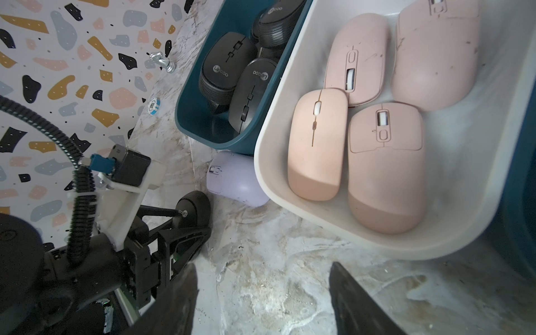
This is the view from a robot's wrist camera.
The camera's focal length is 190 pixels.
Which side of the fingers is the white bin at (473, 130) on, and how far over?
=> The left/right gap between the gripper fingers and the white bin at (473, 130) measures 162 millimetres right.
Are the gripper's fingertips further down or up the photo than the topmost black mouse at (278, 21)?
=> The gripper's fingertips are further down in the photo.
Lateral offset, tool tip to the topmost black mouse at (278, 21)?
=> The lateral move that lines the hand up with the topmost black mouse at (278, 21) is 15 millimetres right.
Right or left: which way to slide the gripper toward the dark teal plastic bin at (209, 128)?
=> Measured against the claw, the dark teal plastic bin at (209, 128) lies left.
